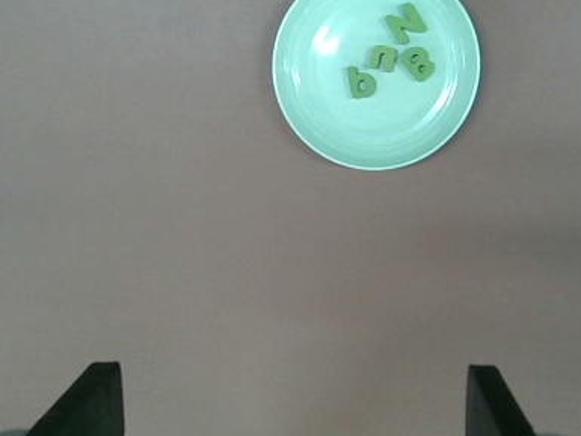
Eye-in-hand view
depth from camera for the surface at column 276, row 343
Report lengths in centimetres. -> That's 66.3 centimetres.
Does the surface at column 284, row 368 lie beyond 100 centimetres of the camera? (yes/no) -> no
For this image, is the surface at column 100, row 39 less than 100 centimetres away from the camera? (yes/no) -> yes
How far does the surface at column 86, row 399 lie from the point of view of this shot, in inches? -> It's 5.3 inches away.
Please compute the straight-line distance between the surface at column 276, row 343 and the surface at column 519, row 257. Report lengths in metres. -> They're about 0.279 metres apart.
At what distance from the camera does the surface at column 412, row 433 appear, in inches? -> Maybe 26.4 inches.
